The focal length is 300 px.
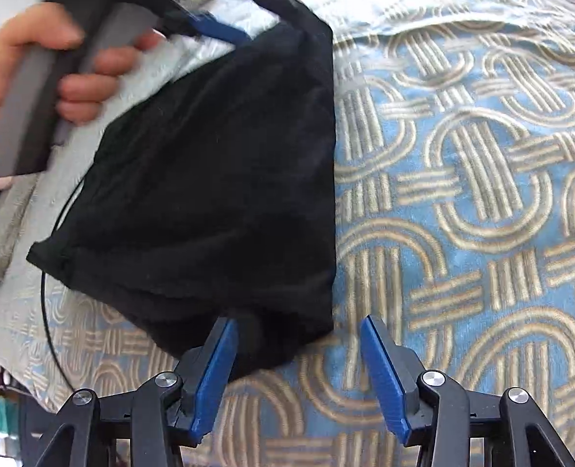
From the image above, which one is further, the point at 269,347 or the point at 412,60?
the point at 412,60

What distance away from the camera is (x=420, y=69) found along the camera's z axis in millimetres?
167

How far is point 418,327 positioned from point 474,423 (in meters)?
0.05

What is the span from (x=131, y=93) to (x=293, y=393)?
54.9 cm

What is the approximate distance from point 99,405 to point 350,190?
140mm

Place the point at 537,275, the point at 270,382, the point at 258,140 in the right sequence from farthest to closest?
the point at 258,140
the point at 270,382
the point at 537,275

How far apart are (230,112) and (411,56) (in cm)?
13.4

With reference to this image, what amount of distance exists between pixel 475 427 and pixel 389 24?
28.4cm

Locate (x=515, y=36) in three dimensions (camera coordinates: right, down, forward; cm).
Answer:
(17.3, -15.3, 14.4)

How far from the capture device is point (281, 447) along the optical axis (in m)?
0.10

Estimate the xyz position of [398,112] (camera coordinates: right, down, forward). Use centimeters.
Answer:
(6.4, -7.1, 15.8)

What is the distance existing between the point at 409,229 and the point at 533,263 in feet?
0.19

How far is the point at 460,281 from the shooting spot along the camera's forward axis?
0.343 feet

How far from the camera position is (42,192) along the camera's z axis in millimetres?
540

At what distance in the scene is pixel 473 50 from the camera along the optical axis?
0.510 feet

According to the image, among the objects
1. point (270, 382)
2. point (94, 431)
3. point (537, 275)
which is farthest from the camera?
point (270, 382)

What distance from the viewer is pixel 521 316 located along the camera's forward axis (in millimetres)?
86

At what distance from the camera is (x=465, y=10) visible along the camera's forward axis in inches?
7.03

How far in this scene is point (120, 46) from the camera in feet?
0.45

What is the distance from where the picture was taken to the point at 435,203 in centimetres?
12.5

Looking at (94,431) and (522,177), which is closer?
(94,431)

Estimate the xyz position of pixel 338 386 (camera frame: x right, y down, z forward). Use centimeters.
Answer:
(2.0, 6.1, 10.9)
